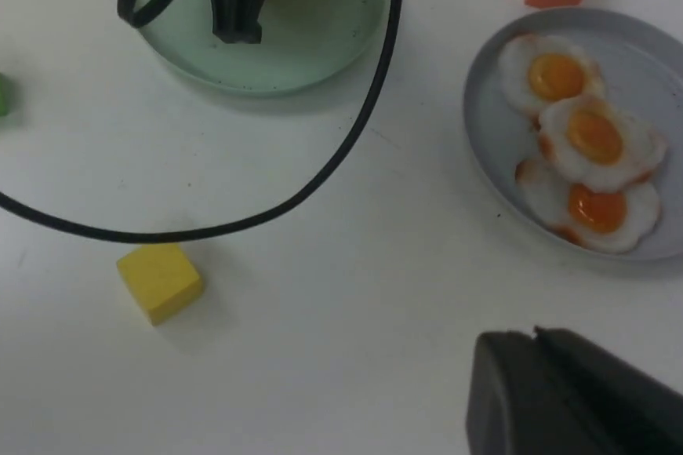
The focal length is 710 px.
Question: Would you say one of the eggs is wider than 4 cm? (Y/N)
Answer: Y.

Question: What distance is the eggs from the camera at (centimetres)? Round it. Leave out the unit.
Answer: 46

